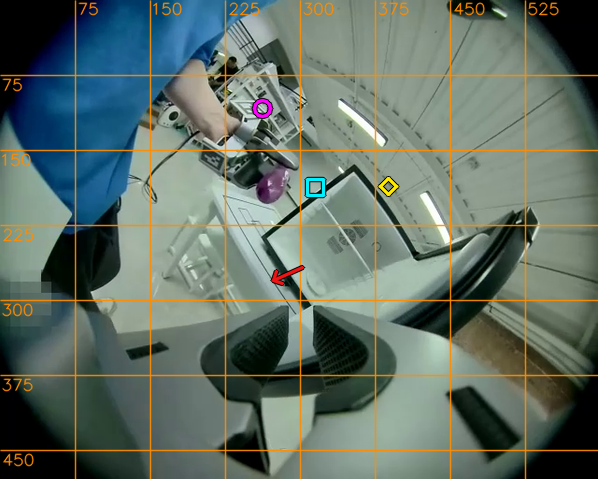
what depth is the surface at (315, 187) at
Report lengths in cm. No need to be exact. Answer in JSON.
{"estimate_cm": 559}
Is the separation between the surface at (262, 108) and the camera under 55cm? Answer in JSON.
{"estimate": true}
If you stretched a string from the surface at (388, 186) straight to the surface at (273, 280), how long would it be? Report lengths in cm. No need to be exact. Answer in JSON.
{"estimate_cm": 405}
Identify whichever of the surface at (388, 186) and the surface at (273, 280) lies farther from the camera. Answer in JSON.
{"estimate": "surface at (388, 186)"}
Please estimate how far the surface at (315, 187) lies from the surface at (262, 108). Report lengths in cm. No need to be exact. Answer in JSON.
{"estimate_cm": 571}
